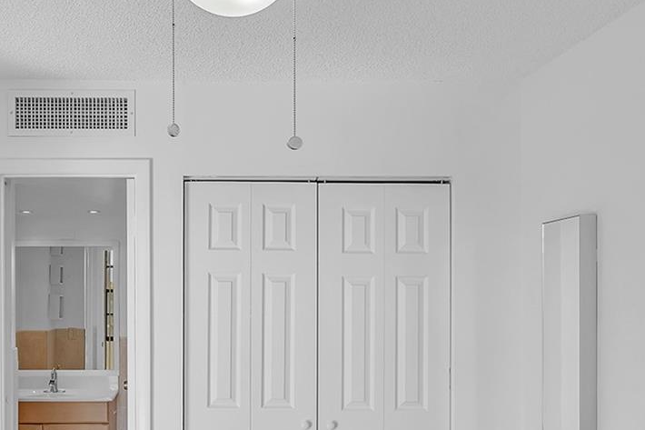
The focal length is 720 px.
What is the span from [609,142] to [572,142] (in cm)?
24

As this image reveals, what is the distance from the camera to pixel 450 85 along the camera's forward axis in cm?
358

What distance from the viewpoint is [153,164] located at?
328cm

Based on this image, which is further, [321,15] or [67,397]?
[67,397]

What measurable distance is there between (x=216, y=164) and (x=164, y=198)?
11.3 inches

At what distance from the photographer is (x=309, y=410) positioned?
329 cm

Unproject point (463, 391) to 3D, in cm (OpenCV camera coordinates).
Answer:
(64, 83, 344)

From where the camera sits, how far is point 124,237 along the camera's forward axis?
531cm

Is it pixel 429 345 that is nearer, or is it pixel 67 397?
pixel 429 345

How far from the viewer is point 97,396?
4.76 m

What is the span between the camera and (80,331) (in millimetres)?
5126

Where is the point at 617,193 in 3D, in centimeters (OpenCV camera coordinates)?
(102, -6, 286)

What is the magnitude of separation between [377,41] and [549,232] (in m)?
1.05

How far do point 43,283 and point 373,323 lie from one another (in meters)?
2.84

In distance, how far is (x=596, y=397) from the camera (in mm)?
2904

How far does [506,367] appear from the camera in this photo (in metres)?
3.44

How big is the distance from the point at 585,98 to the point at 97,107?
6.57 feet

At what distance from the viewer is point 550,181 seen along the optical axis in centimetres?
330

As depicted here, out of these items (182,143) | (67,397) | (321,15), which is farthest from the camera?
(67,397)

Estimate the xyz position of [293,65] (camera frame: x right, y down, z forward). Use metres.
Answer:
(-0.14, -0.60, 3.13)

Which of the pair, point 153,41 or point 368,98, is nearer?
point 153,41

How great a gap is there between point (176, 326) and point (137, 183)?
26.8 inches

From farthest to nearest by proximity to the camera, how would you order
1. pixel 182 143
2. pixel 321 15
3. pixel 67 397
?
pixel 67 397, pixel 182 143, pixel 321 15
